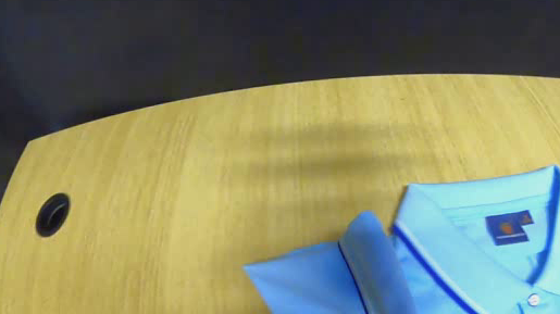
Point (238,246) further away than point (220,195)?
1) No
2) Yes
1) No
The wooden table at (146,266) vs point (406,71), which is nearer the lens?
1) point (406,71)
2) the wooden table at (146,266)
2) the wooden table at (146,266)
Camera distance of point (273,96)?
1) 37.6 centimeters
2) 56.7 centimeters
1) 37.6 centimeters
Measure the straight-line distance from the wooden table at (146,266) to point (262,298).
1) 3.0 centimeters
2) 11.0 centimeters
3) 1.6 centimeters
4) 5.8 centimeters
2) 11.0 centimeters
Report the depth value at point (216,65).
1) 23.6 centimeters
2) 15.8 centimeters
3) 35.3 centimeters
3) 35.3 centimeters
i need the depth for point (262,298)
1) 11.5 centimeters
2) 22.2 centimeters
2) 22.2 centimeters
How far is point (171,269) from me, looking through this camera?
1) 16.3 centimeters
2) 25.6 centimeters
3) 40.2 centimeters
4) 10.3 centimeters
2) 25.6 centimeters
